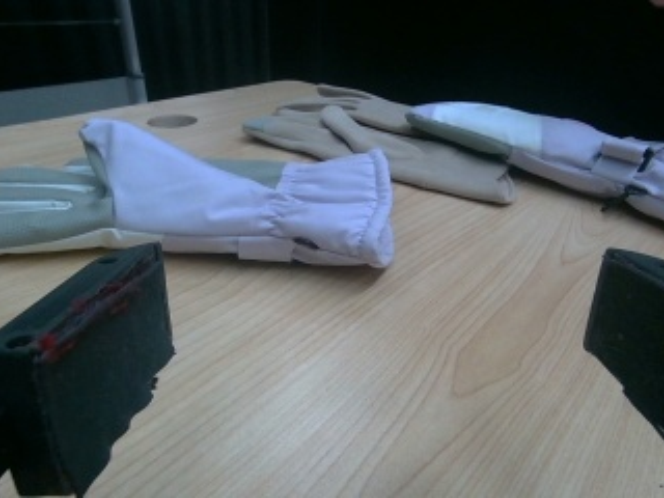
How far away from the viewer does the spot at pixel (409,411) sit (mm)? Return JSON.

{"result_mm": 160}

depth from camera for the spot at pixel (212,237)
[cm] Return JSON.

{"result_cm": 22.6}

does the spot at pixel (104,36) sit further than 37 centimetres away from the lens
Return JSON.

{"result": true}

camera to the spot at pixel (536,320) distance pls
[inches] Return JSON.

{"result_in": 8.2}

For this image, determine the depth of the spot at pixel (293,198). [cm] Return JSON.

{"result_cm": 23.4}

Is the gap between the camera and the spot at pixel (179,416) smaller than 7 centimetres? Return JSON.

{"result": false}

